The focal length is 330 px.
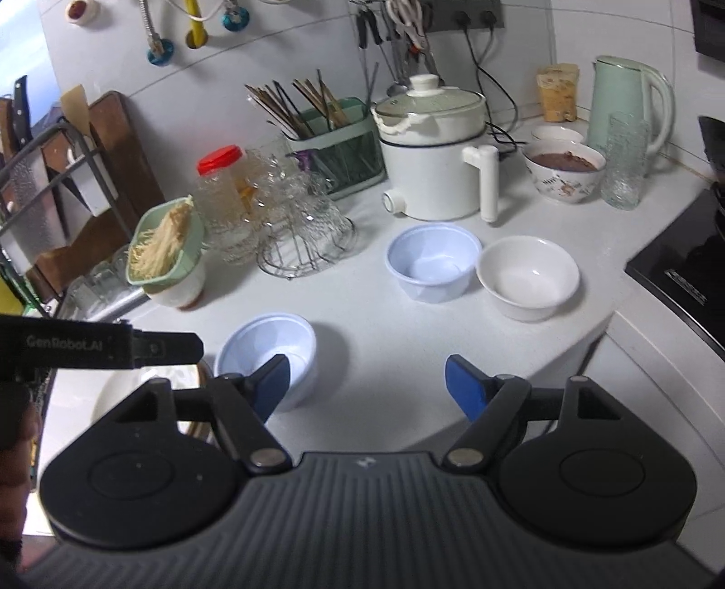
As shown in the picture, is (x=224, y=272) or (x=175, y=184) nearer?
(x=224, y=272)

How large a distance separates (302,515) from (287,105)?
0.60 meters

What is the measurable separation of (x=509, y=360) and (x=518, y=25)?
2.865 feet

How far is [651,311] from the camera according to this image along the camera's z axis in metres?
0.30

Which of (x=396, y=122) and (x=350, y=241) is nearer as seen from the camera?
(x=396, y=122)

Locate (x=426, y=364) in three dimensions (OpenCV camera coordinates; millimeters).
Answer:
(61, 89, 333)

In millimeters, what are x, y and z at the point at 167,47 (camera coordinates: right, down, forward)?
(-369, -427, 429)

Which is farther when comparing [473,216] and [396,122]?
[473,216]

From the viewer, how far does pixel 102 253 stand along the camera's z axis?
52.0 centimetres

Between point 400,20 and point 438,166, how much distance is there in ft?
0.98

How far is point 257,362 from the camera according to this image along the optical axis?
1.237 ft

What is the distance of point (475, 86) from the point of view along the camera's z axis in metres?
0.71

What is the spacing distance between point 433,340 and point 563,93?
2.827 feet

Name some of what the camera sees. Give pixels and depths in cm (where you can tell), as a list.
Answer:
- green kettle [630, 104]: 41.7 cm
- wide pale blue bowl [268, 349]
- black stove [680, 258]
- smaller pale blue bowl [433, 261]: 45.1 cm
- white bowl [528, 277]: 38.1 cm

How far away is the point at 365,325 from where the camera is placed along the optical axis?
0.39 metres

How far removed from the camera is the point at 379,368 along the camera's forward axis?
0.34 meters

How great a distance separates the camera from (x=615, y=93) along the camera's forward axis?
0.43m

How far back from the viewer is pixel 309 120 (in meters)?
0.56
